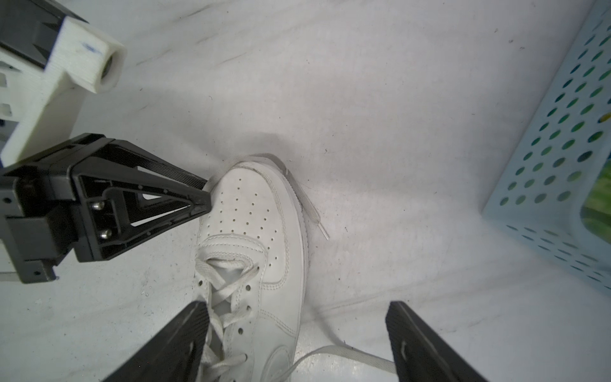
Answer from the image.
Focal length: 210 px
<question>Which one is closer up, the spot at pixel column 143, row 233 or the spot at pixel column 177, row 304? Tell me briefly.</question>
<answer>Should be the spot at pixel column 143, row 233.</answer>
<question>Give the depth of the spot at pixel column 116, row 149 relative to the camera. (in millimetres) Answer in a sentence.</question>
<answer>It's about 136 millimetres away.</answer>
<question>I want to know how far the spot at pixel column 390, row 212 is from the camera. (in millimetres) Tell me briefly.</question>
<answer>Roughly 220 millimetres from the viewpoint.</answer>
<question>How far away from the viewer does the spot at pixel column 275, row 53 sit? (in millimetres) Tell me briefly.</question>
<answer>244 millimetres.</answer>
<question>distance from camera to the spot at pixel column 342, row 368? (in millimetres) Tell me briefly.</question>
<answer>210 millimetres or so.</answer>
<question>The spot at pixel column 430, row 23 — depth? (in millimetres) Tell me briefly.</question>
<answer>Depth: 235 millimetres.</answer>
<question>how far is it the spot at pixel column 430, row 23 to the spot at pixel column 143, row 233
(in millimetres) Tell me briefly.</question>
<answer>333 millimetres</answer>
